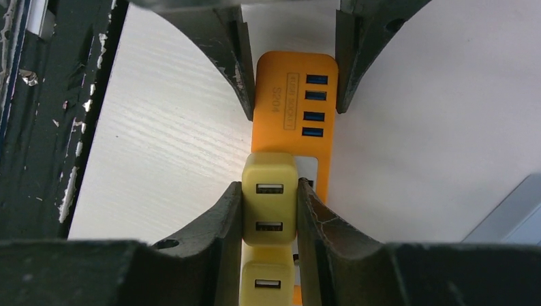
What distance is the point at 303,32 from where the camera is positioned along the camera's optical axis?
0.652 feet

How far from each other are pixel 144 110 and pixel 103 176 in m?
0.062

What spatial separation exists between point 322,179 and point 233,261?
0.319ft

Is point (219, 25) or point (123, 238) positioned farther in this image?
point (123, 238)

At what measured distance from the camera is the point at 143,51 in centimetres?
20.9

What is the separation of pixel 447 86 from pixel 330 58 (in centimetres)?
9.0

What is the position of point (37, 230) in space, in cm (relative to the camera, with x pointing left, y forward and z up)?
(18.4, 23.2, -6.1)

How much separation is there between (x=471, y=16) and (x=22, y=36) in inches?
12.19

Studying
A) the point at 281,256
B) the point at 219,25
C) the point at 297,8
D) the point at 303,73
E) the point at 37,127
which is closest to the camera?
the point at 219,25

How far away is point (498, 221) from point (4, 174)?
0.359 meters

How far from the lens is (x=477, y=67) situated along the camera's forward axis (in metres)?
0.193

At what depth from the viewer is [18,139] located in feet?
0.731

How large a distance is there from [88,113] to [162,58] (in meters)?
0.070

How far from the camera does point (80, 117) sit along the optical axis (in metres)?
0.218

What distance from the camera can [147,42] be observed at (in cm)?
20.8

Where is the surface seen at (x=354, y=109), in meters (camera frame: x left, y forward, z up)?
(-0.058, 0.203, 0.030)

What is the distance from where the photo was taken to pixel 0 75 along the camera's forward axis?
0.700 feet

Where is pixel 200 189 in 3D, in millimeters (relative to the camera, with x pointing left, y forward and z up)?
(52, 219, -27)

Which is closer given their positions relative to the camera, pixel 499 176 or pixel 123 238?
pixel 499 176

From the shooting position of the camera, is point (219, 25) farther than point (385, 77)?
No

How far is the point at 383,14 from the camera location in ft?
0.363

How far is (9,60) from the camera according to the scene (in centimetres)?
21.3

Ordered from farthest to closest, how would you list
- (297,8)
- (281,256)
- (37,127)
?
1. (37,127)
2. (297,8)
3. (281,256)
